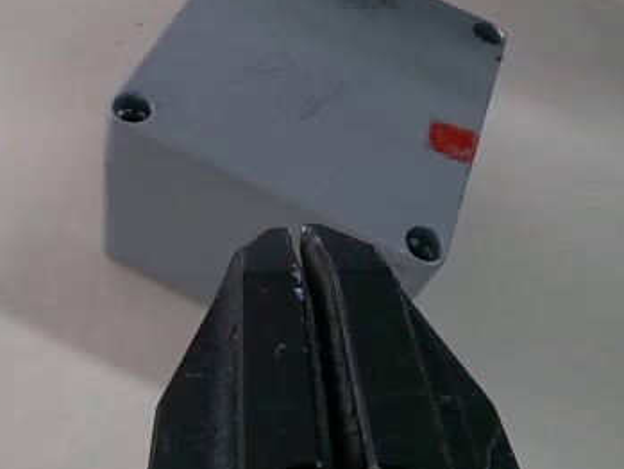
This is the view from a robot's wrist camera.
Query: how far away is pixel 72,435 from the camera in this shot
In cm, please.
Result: Around 15.6 centimetres
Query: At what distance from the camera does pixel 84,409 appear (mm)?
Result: Around 159 millimetres
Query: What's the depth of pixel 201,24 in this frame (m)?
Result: Around 0.153 metres
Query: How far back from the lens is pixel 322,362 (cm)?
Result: Around 7.2 centimetres
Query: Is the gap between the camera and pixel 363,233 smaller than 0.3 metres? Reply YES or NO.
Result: YES
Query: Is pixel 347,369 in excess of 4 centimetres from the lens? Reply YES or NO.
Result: YES
